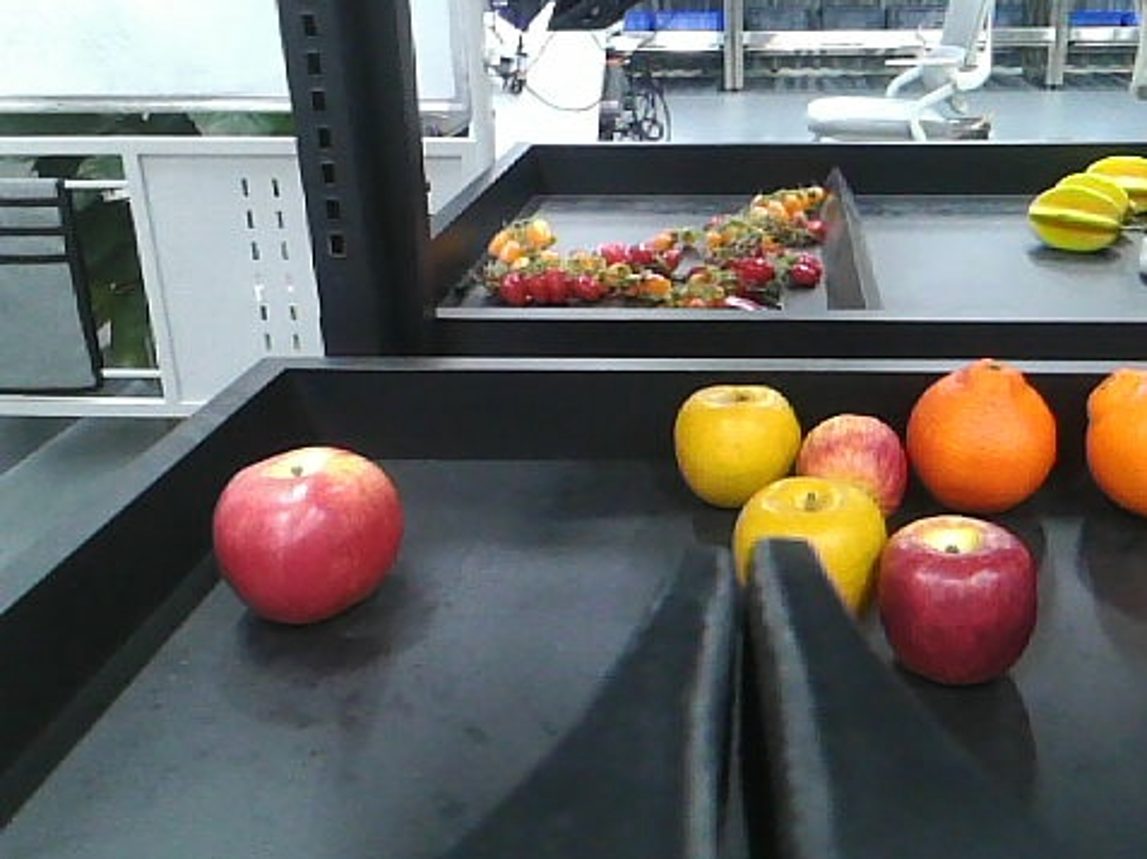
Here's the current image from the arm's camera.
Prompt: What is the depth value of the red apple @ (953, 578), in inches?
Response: 22.4

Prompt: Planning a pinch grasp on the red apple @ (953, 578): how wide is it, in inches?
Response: 3.0

